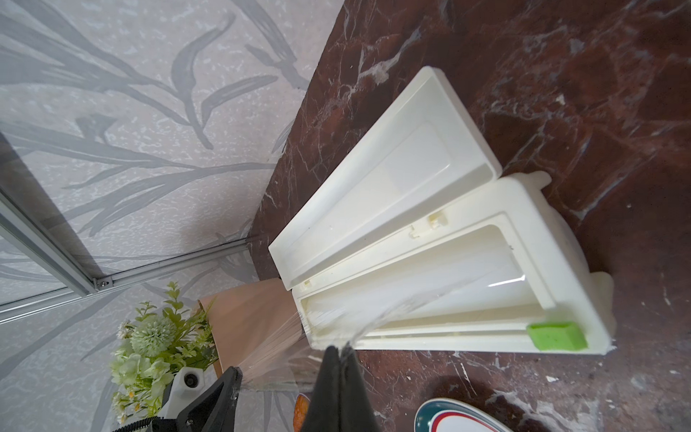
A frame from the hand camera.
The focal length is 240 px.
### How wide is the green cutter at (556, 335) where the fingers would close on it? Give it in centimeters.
Roughly 1.5 cm.

